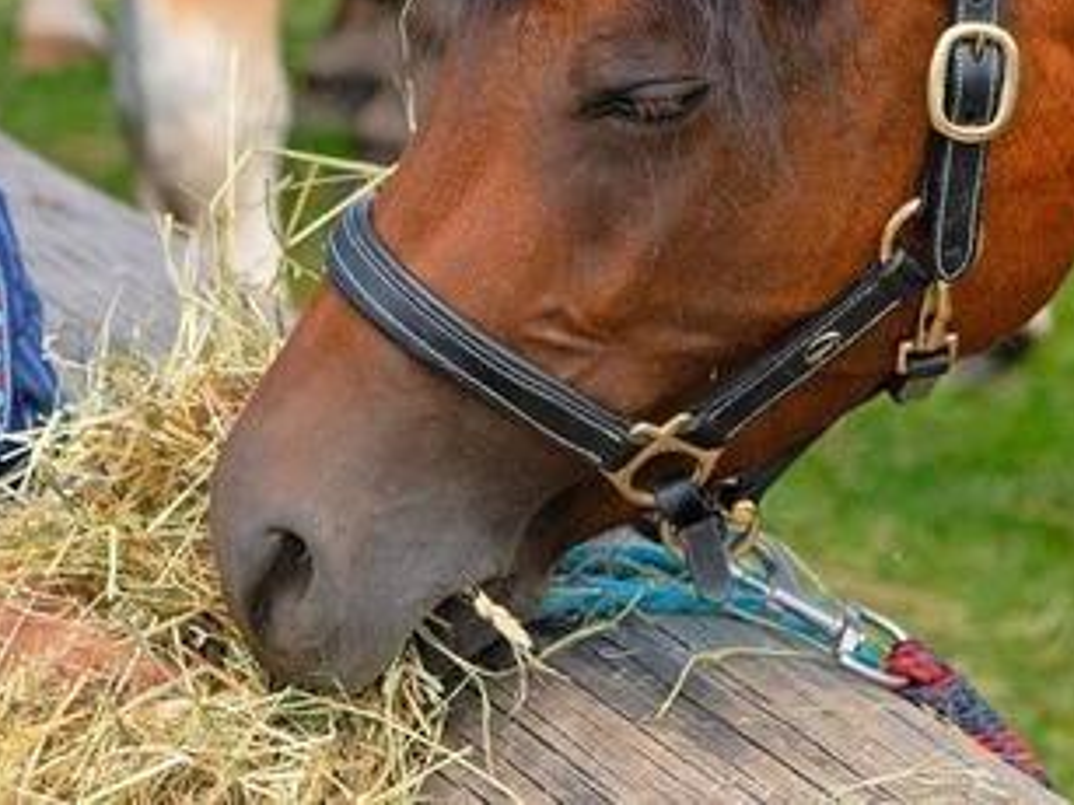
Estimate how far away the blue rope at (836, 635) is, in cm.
499.2
